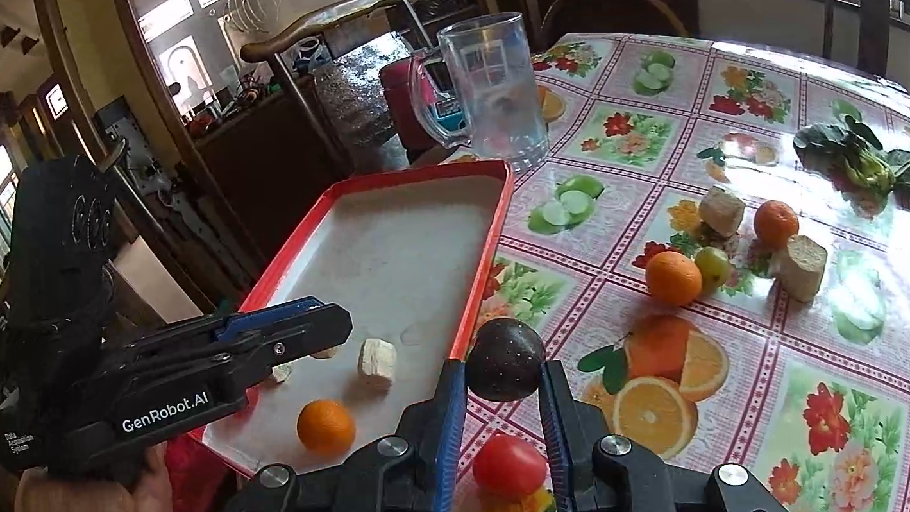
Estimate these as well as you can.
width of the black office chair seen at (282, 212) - Not in frame
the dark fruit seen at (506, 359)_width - 2 cm
